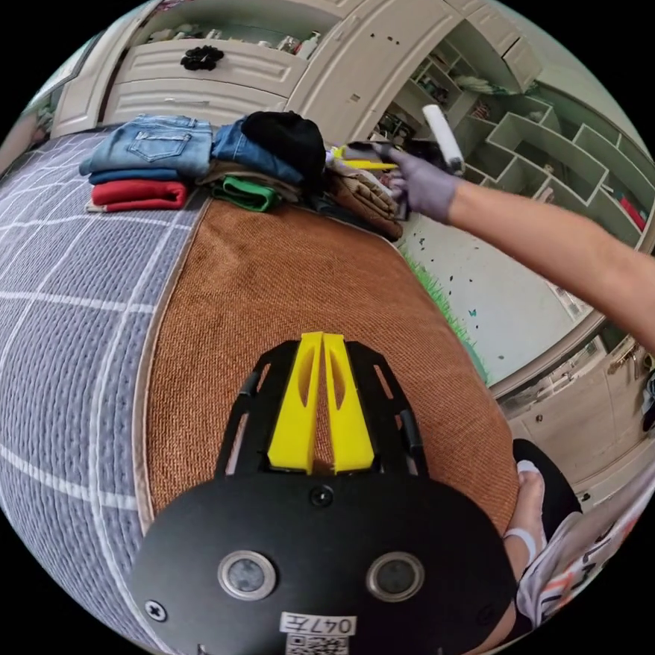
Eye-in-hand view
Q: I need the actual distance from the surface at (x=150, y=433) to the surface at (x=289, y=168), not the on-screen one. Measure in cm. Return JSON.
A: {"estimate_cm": 87.0}
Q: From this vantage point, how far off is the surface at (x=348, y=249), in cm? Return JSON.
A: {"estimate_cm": 79.5}
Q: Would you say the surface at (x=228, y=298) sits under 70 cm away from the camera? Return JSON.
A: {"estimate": true}
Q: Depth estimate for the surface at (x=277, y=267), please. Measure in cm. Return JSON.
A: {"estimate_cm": 51.8}
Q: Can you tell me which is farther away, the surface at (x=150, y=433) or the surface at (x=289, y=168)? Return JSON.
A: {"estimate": "surface at (x=289, y=168)"}
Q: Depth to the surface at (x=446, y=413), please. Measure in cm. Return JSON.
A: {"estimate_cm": 46.8}
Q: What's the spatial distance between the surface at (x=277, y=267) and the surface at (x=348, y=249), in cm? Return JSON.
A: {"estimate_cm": 37.9}
